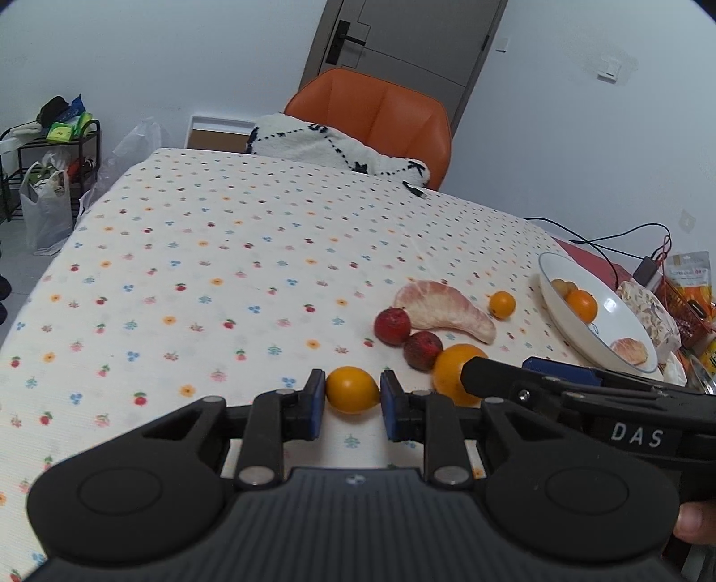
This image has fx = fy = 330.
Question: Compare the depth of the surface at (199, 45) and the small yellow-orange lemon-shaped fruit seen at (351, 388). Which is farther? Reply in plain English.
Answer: The surface at (199, 45) lies farther out.

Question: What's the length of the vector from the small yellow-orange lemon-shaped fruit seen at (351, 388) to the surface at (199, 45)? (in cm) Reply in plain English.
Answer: I'd say 170.0 cm.

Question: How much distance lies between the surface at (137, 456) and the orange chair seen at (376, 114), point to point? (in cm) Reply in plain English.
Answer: About 100.3 cm apart.

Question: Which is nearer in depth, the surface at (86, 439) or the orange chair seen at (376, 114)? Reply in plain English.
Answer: That would be the surface at (86, 439).

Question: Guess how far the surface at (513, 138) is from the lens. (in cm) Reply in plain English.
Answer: 126.7 cm from the camera.

